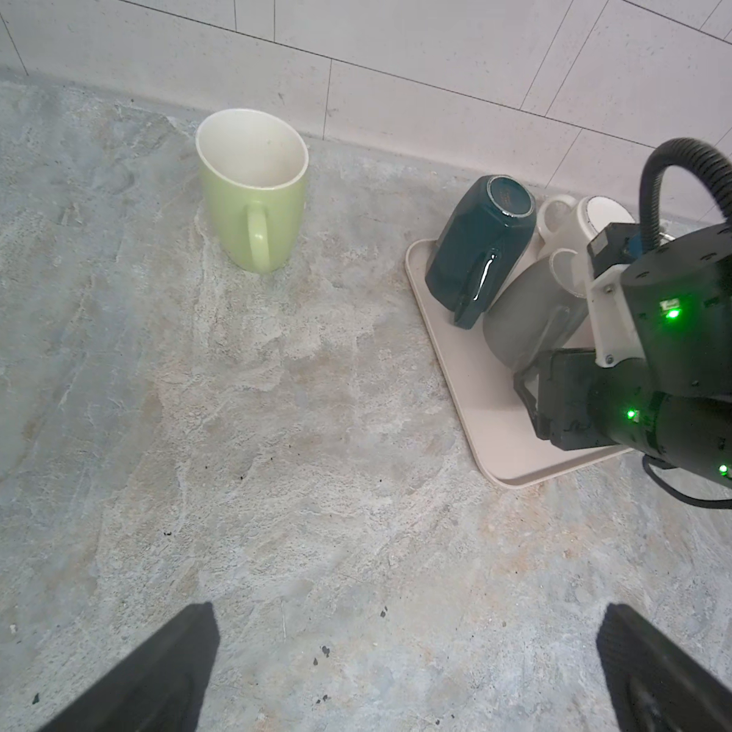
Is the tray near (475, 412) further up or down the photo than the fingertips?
Up.

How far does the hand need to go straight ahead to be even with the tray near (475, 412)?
About 279 millimetres.

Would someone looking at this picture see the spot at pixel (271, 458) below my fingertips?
No.

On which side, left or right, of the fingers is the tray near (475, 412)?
Right.

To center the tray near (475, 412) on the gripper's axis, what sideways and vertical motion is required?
62 millimetres to the right, 114 millimetres down.

